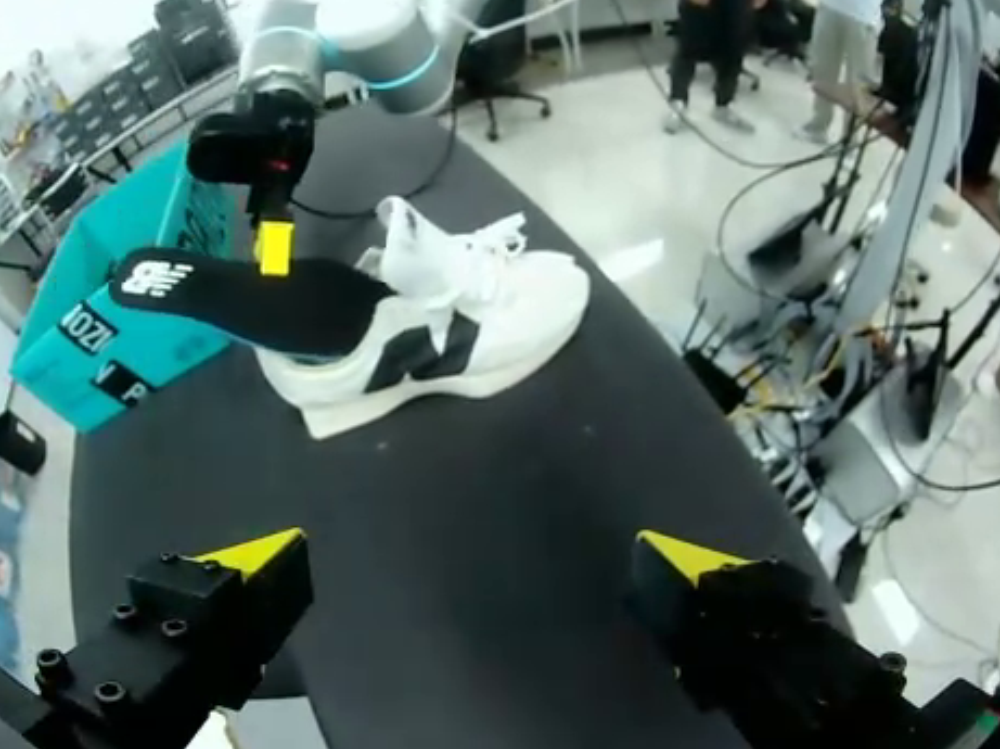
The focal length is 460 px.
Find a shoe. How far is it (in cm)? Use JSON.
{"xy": [480, 309], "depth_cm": 36.3}
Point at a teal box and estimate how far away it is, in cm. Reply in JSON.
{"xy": [90, 357], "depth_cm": 39.0}
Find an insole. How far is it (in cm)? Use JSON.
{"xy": [311, 313], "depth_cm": 32.8}
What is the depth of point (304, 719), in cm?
24.8
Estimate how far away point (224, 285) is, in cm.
30.8
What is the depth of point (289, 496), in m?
0.368
